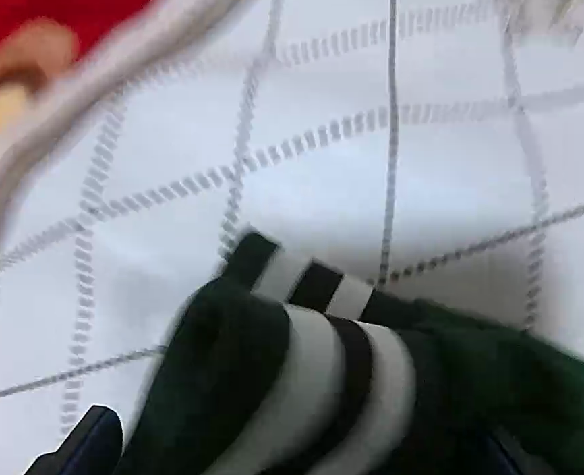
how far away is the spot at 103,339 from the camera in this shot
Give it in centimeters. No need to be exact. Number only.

13

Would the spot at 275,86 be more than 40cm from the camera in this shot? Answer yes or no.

no

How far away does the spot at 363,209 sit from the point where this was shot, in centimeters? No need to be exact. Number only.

14

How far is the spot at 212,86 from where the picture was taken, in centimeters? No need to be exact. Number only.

16

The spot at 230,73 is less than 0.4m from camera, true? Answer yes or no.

yes

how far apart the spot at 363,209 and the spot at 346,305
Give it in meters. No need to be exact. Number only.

0.04

